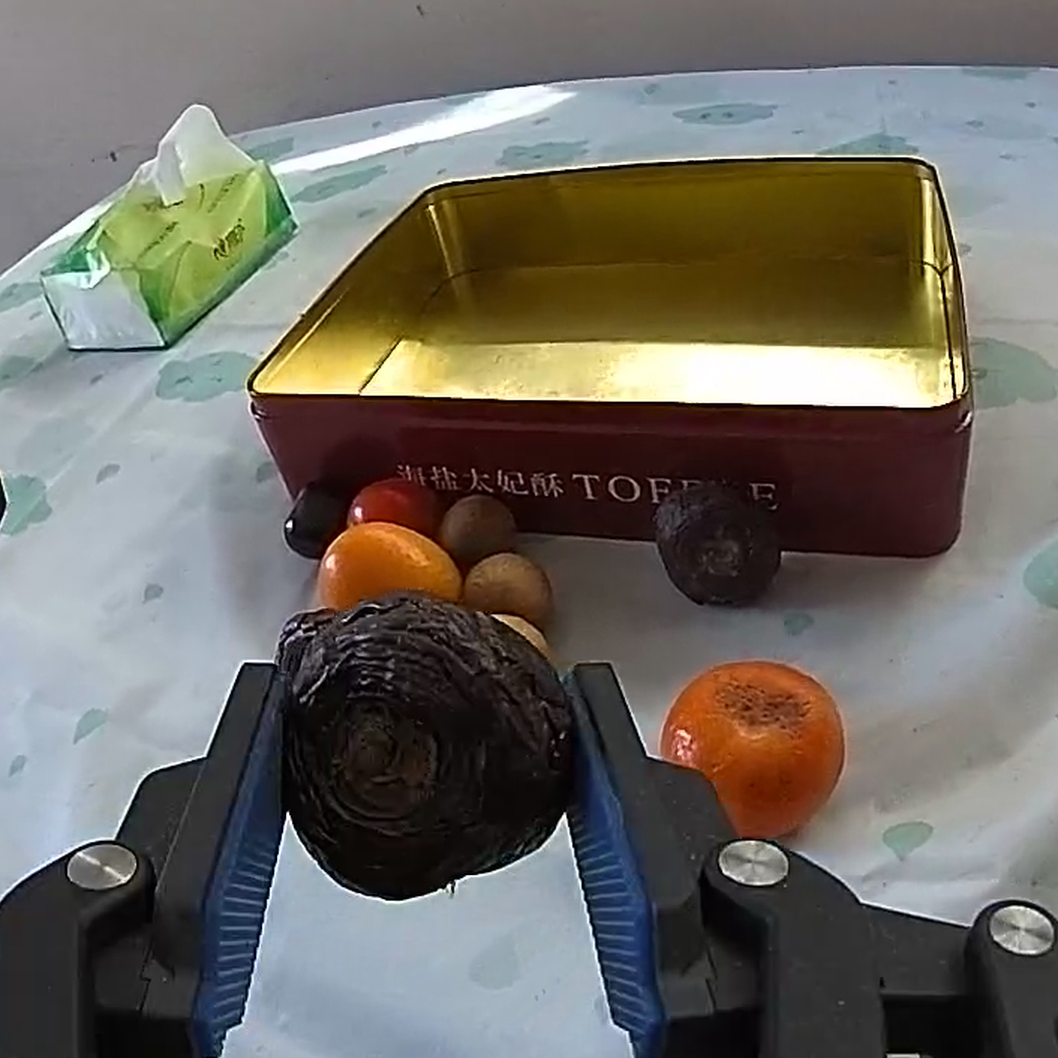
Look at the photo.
<question>Starting at the tan round fruit near (508, 583) in the picture, which horizontal direction leads toward the green tissue pack, left or right?
A: left B: right</question>
<answer>A</answer>
<question>Leaving out the nearer of the tan round fruit near (508, 583) and the green tissue pack to the camera, is the tan round fruit near (508, 583) the one left?
A: yes B: no</question>
<answer>B</answer>
<question>Measuring horizontal pixel position from the image's left edge, is the dark wrinkled fruit near (426, 732) farther from that edge than the green tissue pack?
A: yes B: no</question>
<answer>A</answer>
